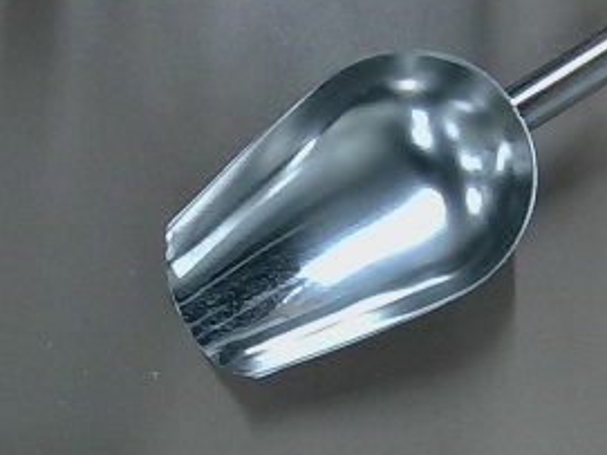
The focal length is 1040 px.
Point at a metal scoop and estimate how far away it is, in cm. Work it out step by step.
Location: (357, 243)
Edge pixels: (415, 52), (509, 258)
Apparent size = √((509 - 415)² + (258 - 52)²) = 226 px
Physical size ≈ 8.4 cm
Distance = focal length · physical size / apparent size = 1040 · 8.4 / 226 = 38.7 cm
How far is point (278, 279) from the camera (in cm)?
39.1
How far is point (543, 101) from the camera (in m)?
0.379
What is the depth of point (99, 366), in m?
0.411
